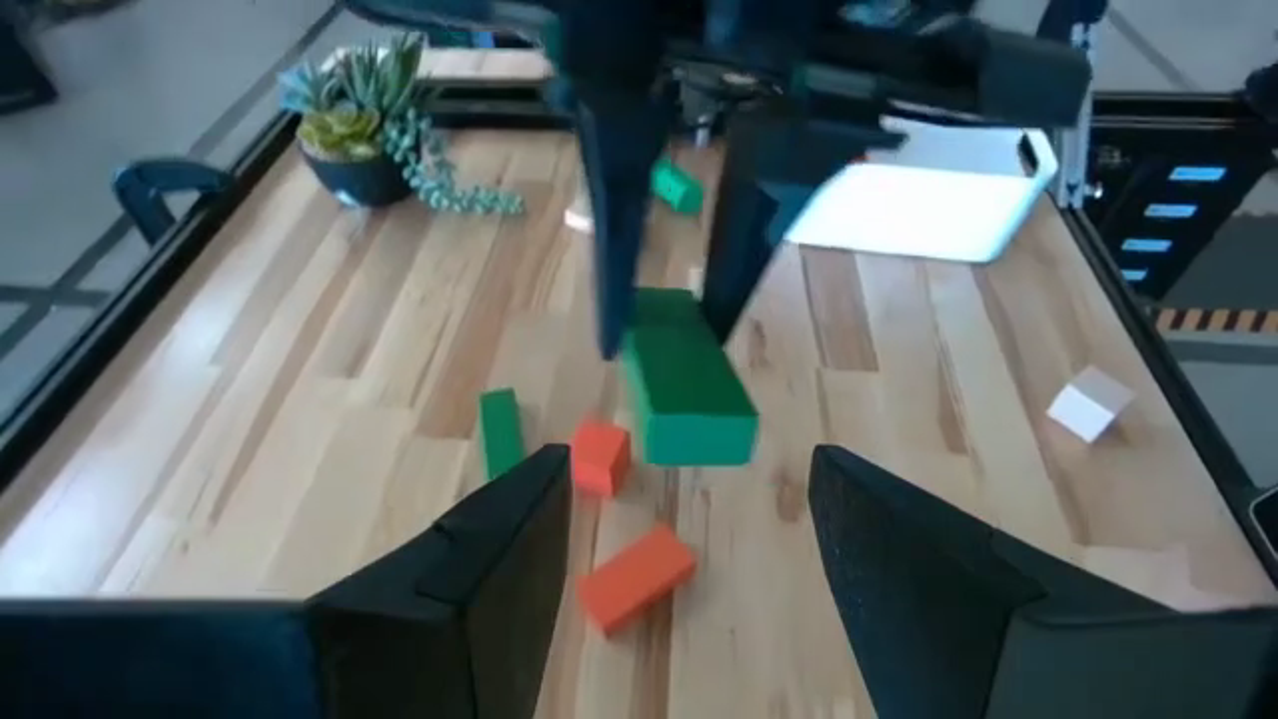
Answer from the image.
The green bar block @ (x=689, y=400) is the goal; which way does the red block @ (x=641, y=576) move relative to the camera: farther or closer? Format: JSON
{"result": "closer"}

With respect to the picture, does the green bar block @ (x=689, y=400) head down or up to reach the red block @ (x=641, y=576)? Format: JSON
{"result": "down"}

With fingers that open to 61 mm, is the red block @ (x=641, y=576) narrow enough for the gripper to close around it? Format: JSON
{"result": true}

